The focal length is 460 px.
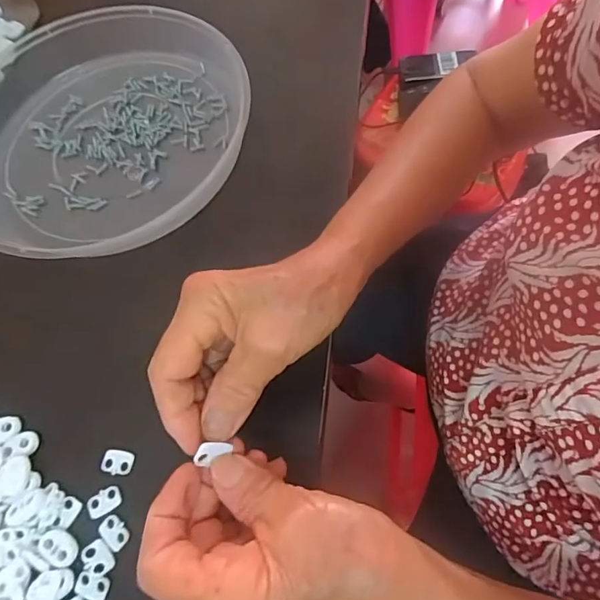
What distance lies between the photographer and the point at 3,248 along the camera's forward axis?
0.34 m

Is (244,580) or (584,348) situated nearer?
(244,580)

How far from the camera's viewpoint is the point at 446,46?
1427mm

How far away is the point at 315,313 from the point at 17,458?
0.21m

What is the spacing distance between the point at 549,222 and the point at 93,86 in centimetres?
40.5

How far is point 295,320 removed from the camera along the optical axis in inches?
9.05

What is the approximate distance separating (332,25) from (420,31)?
66.4 cm

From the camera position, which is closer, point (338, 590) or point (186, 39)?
point (338, 590)

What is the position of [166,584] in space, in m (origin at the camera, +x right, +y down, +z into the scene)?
(-0.050, 0.110, 0.203)

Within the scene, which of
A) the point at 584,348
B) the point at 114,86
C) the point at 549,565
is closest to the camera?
the point at 584,348

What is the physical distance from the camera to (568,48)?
0.21 m

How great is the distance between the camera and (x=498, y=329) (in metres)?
0.31

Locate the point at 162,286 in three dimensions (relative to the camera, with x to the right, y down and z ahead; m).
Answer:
(-0.095, -0.012, 0.350)

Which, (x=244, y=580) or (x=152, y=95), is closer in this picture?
(x=244, y=580)

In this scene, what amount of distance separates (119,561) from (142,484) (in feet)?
0.13

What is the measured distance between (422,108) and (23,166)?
0.33m

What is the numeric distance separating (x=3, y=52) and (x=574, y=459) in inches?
22.51

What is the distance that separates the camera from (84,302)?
33.9 cm

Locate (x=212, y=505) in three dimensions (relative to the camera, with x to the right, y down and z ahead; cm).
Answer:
(-3.9, 9.7, 24.3)

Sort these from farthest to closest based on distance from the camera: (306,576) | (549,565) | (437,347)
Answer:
(437,347)
(549,565)
(306,576)

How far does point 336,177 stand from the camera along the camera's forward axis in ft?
1.25

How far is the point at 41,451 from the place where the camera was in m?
0.33

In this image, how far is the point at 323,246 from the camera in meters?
0.25
